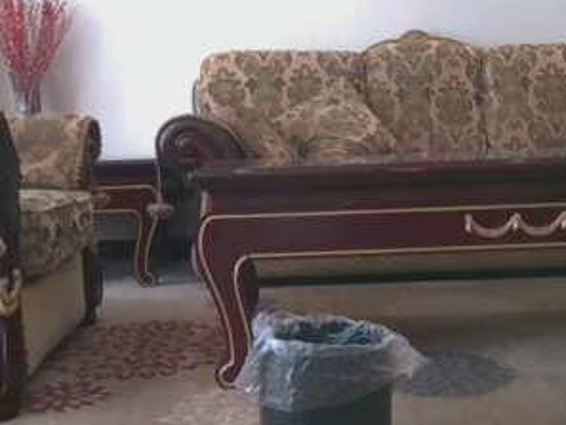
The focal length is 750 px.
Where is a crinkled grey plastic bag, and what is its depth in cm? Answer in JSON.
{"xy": [307, 363], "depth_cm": 109.8}
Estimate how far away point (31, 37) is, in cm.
345.0
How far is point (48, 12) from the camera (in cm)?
347.3
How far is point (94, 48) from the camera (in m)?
3.567
